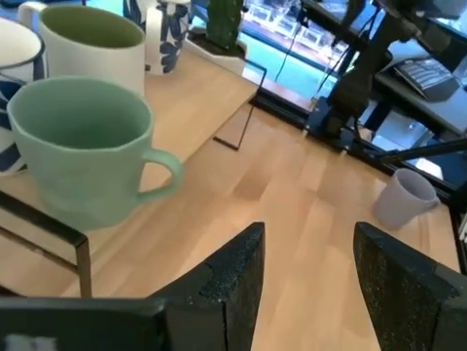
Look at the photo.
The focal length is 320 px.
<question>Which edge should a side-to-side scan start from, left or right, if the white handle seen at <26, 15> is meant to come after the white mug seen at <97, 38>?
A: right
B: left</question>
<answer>A</answer>
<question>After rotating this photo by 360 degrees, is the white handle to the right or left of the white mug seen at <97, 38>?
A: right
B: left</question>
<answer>B</answer>
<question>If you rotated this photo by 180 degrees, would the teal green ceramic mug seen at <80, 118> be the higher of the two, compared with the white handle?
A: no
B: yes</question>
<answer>B</answer>
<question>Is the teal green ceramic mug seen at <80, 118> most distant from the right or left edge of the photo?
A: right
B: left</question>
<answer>A</answer>
